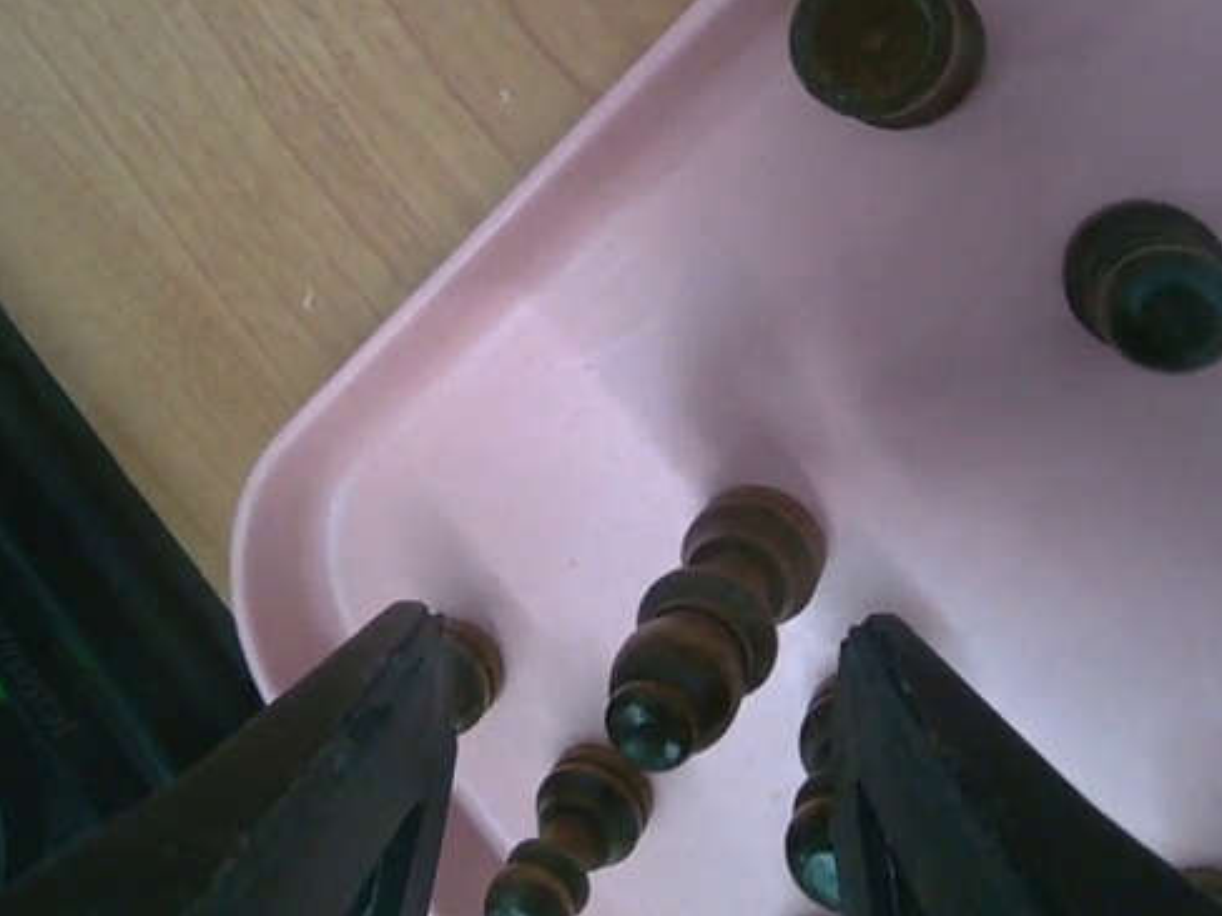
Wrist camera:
farther of the dark brown pawn @ 703,648 and the pink tray	pink tray
Euclidean distance the dark brown pawn @ 703,648 to the pink tray @ 743,284 (centimetres)	4.4
object width the dark brown pawn @ 703,648 (centimetres)	1.5
